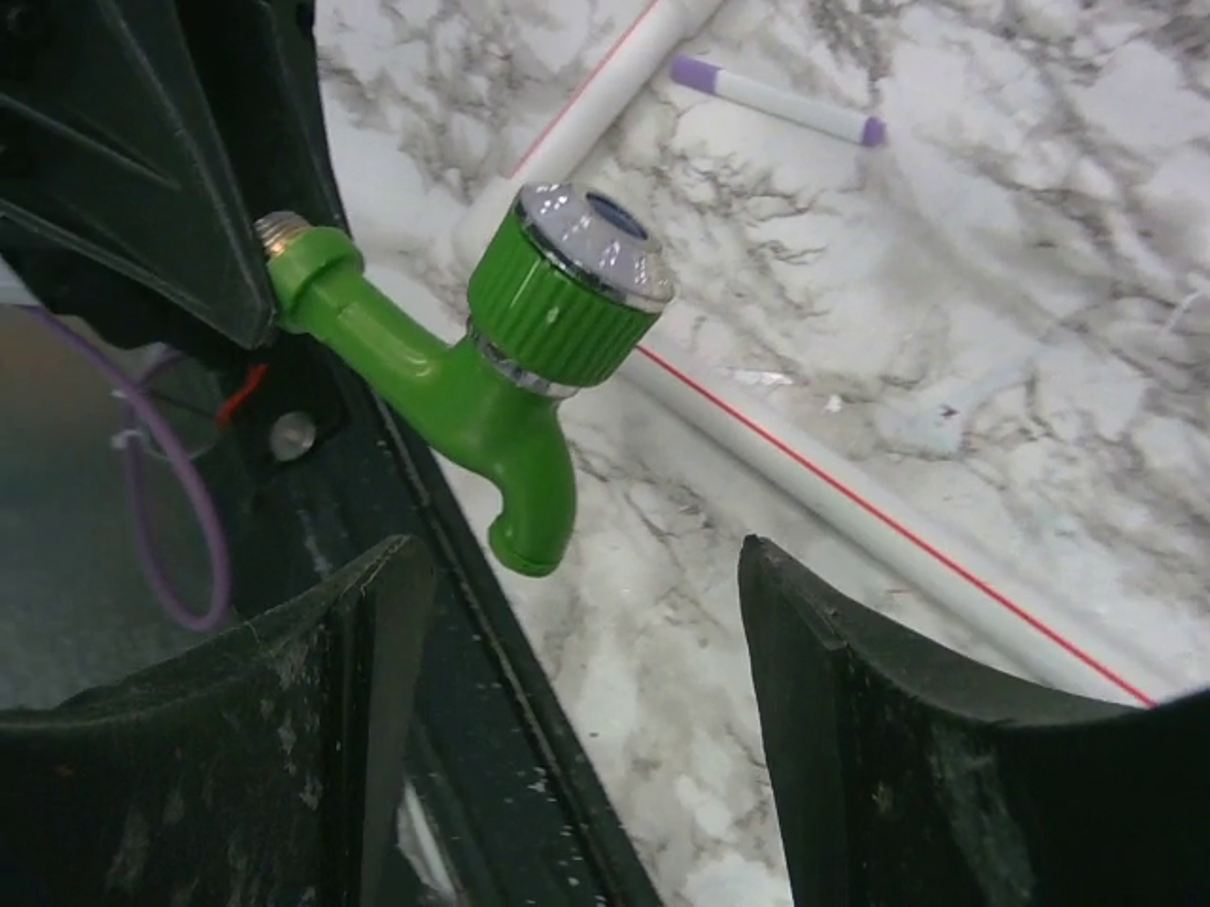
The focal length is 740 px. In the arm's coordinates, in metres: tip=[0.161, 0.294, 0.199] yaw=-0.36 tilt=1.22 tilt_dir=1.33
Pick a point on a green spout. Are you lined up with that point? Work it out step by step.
Green spout: pixel (515, 454)
Where the gripper would land, going straight down: (744, 635)
Offset right in the image: about -0.015 m
Offset up in the image: about 0.023 m
Image right, in the arm's axes = (cos(yaw), sin(yaw)) = (cos(-0.36), sin(-0.36)) = (0.936, -0.352)
Image up, in the arm's axes = (-sin(yaw), cos(yaw)) = (0.352, 0.936)
Move = offset right * image right + offset up * image up = -0.015 * (0.936, -0.352) + 0.023 * (0.352, 0.936) = (-0.006, 0.027) m
New position = tip + move = (0.161, 0.294) + (-0.006, 0.027) = (0.155, 0.321) m
Distance to move = sqrt((-0.006)^2 + 0.027^2) = 0.028 m
Lined up (within 0.02 m)? 0.028 >= 0.02, so no
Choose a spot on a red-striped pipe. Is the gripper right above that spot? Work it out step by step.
Red-striped pipe: pixel (851, 511)
Where the gripper would land, going straight down: (744, 635)
Offset right in the image: about 0.050 m
Offset up in the image: about 0.042 m
Image right, in the arm's axes = (cos(yaw), sin(yaw)) = (cos(-0.36), sin(-0.36)) = (0.936, -0.352)
Image up, in the arm's axes = (-sin(yaw), cos(yaw)) = (0.352, 0.936)
Move = offset right * image right + offset up * image up = 0.050 * (0.936, -0.352) + 0.042 * (0.352, 0.936) = (0.062, 0.022) m
New position = tip + move = (0.161, 0.294) + (0.062, 0.022) = (0.223, 0.316) m
Distance to move = sqrt(0.062^2 + 0.022^2) = 0.066 m
Lined up (within 0.02 m)? 0.066 >= 0.02, so no
